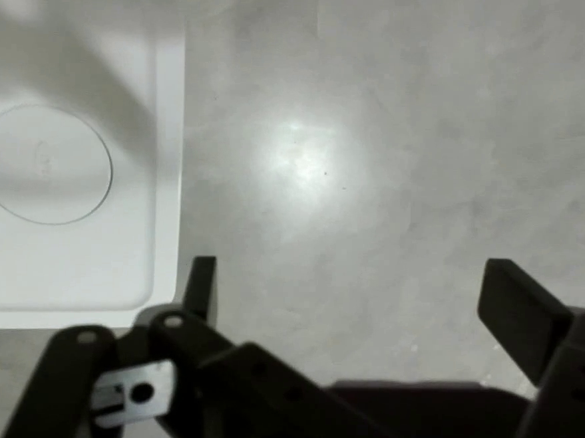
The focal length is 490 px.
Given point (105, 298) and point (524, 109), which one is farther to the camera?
point (524, 109)

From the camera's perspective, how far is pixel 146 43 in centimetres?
17.1

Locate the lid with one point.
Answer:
[56,263]

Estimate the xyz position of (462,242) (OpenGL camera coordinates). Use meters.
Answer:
(0.152, -0.021, -0.449)

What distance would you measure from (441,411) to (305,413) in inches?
1.09

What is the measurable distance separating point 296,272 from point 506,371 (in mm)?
286

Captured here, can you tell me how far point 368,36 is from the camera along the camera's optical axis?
34.3 centimetres

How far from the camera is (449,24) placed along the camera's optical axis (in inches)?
13.79

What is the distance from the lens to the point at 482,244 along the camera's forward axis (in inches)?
17.93

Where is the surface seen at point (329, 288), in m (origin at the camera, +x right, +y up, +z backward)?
(0.034, -0.064, -0.449)

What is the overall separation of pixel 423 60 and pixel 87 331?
32.2 centimetres

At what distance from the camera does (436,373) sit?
53.2cm

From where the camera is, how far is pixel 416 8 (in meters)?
0.340

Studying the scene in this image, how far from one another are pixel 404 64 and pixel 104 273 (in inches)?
10.15

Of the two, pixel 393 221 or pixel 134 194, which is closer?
pixel 134 194

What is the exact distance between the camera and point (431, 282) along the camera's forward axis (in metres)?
0.467

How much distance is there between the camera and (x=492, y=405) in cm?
9.3

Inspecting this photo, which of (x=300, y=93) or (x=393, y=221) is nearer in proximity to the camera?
(x=300, y=93)
